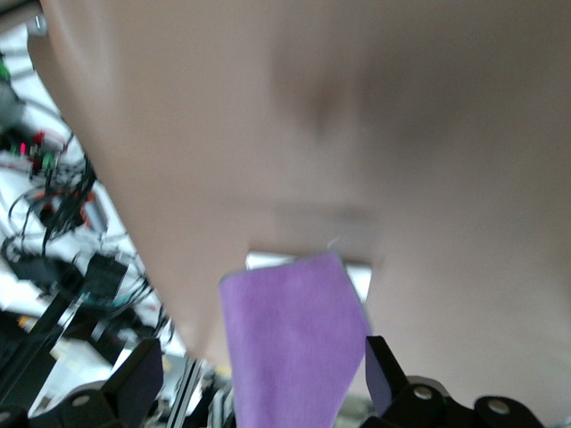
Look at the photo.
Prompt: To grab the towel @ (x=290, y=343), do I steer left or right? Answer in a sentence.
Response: The towel lies to the gripper's right.

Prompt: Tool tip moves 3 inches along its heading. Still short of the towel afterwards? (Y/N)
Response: N

